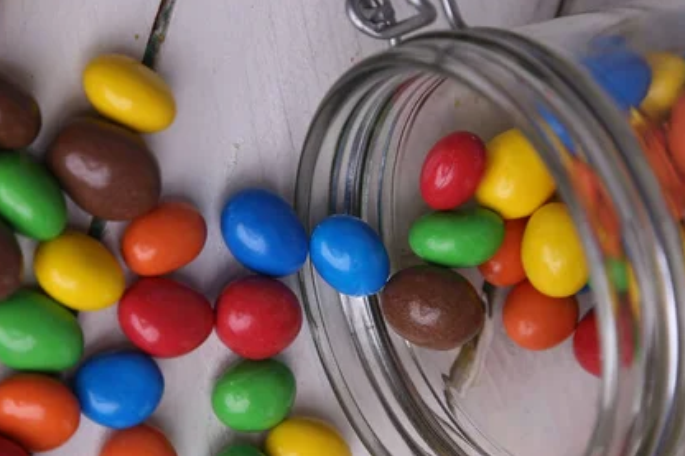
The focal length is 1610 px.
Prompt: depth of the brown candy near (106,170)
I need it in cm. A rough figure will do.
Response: 27 cm.

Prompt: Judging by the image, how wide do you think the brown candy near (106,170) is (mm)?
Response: 16 mm.

